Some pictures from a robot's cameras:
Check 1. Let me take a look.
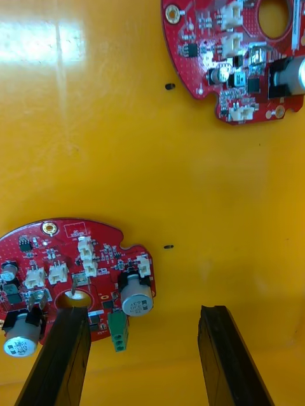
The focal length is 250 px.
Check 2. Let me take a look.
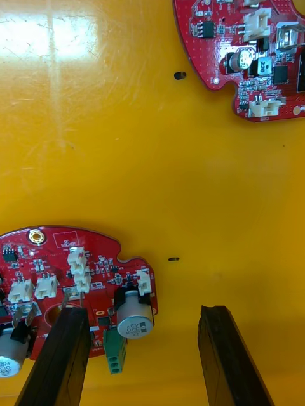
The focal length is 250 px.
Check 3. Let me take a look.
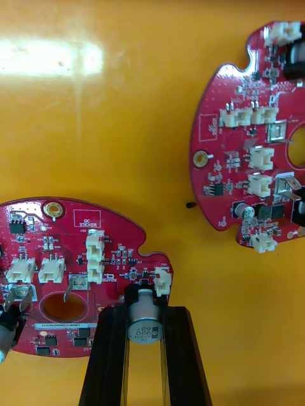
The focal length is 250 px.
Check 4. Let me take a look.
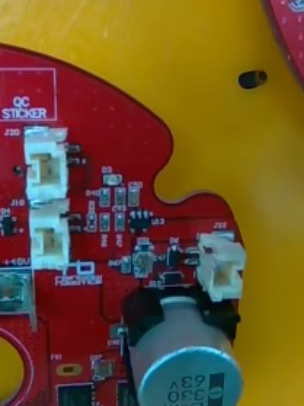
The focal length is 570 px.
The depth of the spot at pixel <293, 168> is 10.4 cm.
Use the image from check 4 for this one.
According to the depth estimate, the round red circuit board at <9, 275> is 8.9 cm from the camera.
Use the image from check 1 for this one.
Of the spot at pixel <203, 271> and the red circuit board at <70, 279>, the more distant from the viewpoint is the spot at pixel <203, 271>.
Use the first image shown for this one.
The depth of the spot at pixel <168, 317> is 16.0 cm.
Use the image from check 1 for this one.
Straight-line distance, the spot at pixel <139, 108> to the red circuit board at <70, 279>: 9.5 cm.
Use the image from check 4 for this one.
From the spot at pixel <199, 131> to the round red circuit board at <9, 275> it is 4.0 cm.
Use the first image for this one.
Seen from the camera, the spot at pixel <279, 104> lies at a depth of 12.3 cm.
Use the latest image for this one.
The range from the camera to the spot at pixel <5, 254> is 8.8 cm.
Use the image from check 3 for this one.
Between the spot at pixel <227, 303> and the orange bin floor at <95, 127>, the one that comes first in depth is the orange bin floor at <95, 127>.
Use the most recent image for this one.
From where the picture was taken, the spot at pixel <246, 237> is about 10.6 cm away.
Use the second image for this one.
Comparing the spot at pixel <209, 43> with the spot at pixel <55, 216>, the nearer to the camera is the spot at pixel <209, 43>.
